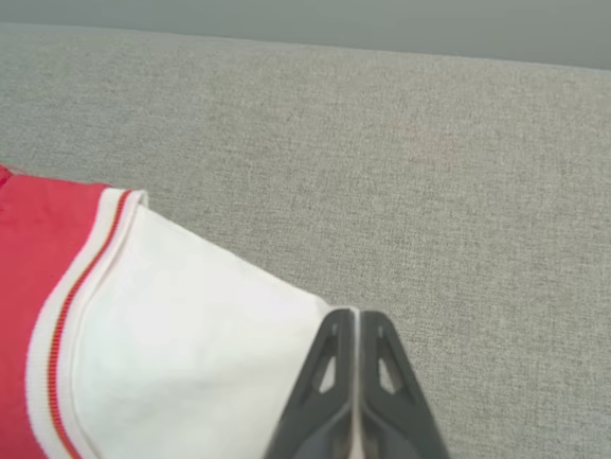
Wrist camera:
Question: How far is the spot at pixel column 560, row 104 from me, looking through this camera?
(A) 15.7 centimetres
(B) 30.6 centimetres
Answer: B

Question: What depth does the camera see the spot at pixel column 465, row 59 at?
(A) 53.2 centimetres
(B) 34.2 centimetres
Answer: B

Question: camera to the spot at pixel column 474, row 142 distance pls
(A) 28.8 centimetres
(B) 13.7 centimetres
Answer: A

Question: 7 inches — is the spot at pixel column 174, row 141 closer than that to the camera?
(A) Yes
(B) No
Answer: B

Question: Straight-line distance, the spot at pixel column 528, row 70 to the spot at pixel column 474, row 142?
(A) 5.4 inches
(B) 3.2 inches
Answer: B

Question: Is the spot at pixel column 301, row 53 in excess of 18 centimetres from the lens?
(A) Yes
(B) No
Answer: A

